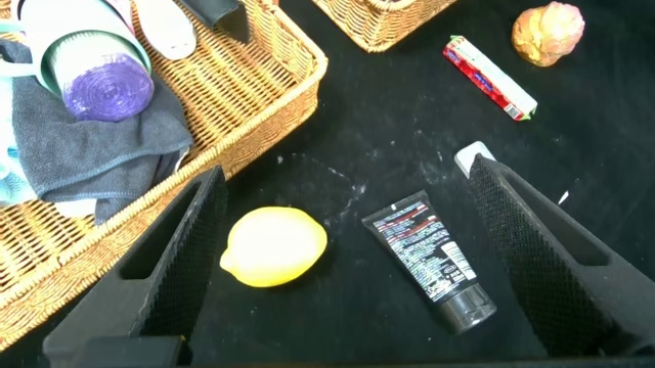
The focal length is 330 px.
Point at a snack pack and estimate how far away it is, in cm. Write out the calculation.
Position in the image: (489, 78)
Edges: (449, 42), (530, 115)
Apparent size = sqrt((530 - 449)^2 + (115 - 42)^2) = 109 px
Actual size: about 13.1 cm
Distance = focal length * actual size / apparent size = 330 * 13.1 / 109 = 39.7 cm
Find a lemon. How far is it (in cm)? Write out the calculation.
Position in the image: (273, 245)
Edges: (243, 283), (301, 209)
Apparent size = sqrt((301 - 243)^2 + (283 - 209)^2) = 94 px
Actual size: about 7.5 cm
Distance = focal length * actual size / apparent size = 330 * 7.5 / 94 = 26.3 cm
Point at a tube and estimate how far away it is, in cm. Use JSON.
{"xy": [430, 258], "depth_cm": 29.6}
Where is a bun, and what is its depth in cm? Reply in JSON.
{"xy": [548, 33], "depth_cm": 39.9}
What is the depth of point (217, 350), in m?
0.276
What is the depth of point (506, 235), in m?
0.102
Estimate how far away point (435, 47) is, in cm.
42.8
